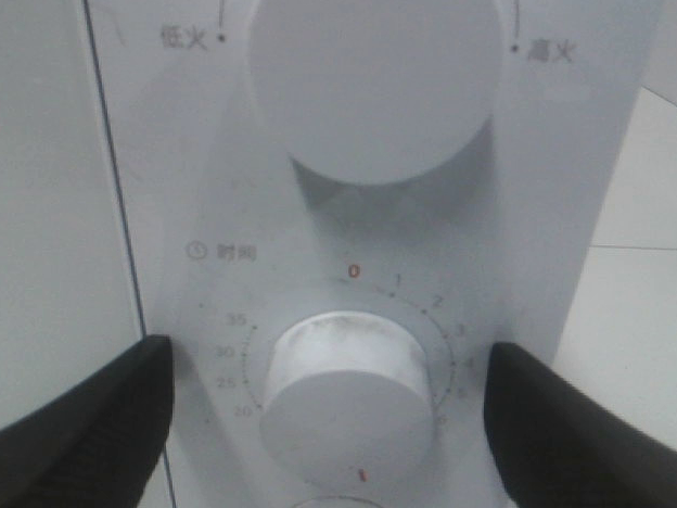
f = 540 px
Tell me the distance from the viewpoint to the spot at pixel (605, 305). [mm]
Depth: 343 mm.

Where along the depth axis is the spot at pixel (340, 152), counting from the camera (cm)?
About 8.3 cm from the camera.

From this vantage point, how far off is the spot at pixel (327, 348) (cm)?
That's 10.8 cm.

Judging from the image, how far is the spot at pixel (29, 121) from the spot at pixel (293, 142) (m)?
Roughly 0.052 m.

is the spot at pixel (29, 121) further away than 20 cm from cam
no

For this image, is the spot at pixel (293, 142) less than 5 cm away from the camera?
no

